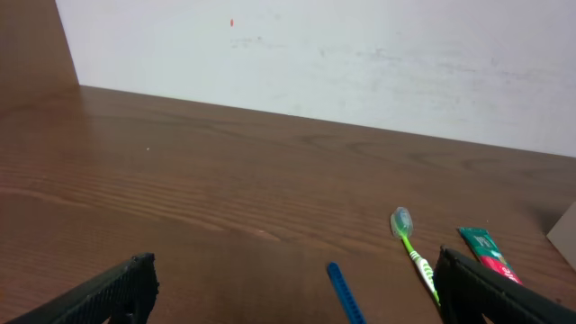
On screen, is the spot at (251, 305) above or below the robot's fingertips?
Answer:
below
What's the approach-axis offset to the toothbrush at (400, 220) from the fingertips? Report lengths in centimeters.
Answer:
about 20.7 cm
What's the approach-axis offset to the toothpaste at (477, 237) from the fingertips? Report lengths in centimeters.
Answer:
about 19.8 cm
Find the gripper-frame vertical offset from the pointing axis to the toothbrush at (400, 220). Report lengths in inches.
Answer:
down: 5.5 in
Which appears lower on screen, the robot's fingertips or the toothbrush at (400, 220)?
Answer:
the robot's fingertips
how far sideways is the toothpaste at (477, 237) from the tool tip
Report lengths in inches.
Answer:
right: 8.7 in
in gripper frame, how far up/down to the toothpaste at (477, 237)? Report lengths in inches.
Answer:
down: 6.2 in
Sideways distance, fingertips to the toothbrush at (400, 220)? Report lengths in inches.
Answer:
right: 5.1 in
